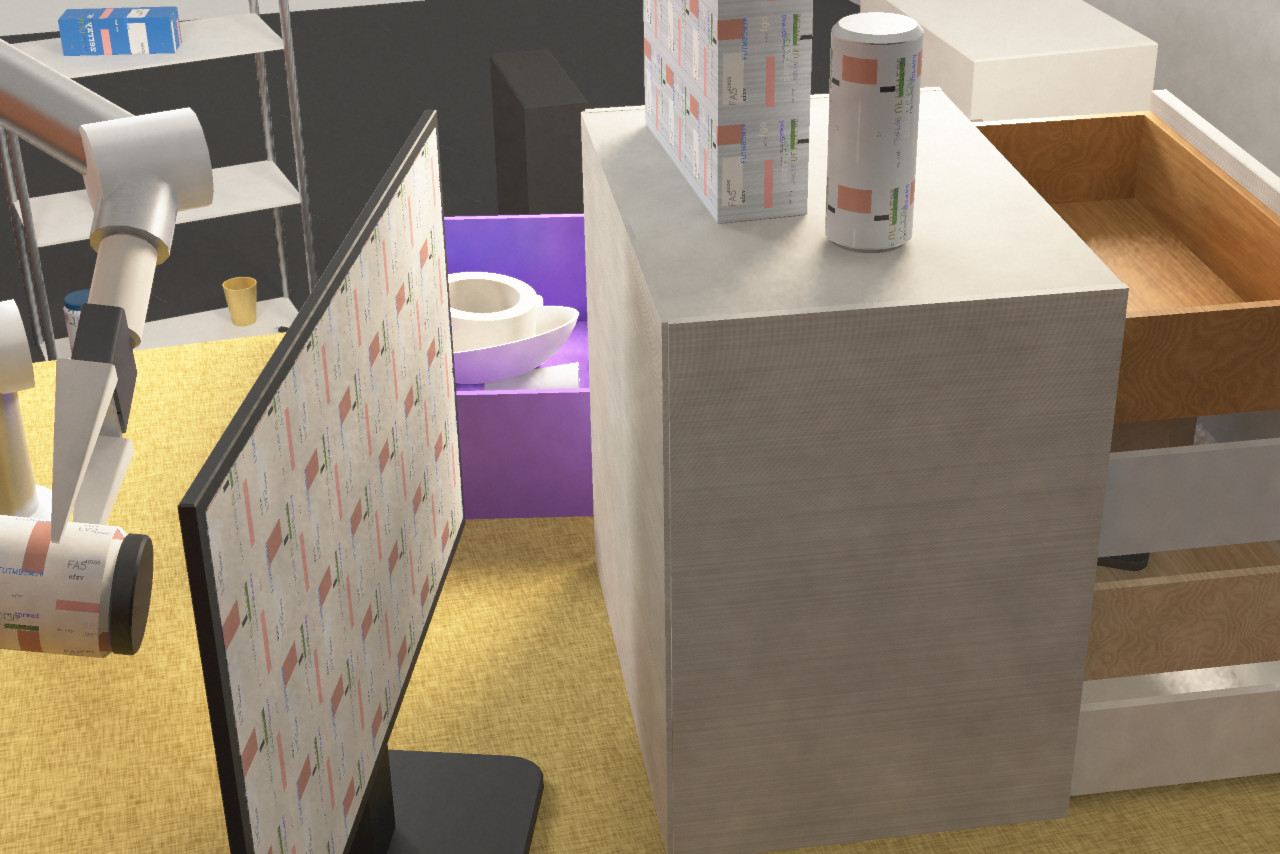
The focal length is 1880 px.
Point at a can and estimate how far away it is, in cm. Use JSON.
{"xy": [873, 131], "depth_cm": 108.7}
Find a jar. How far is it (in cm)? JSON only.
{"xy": [73, 588], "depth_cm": 119.4}
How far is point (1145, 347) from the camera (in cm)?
111.0
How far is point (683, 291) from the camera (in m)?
1.08
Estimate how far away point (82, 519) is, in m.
1.30
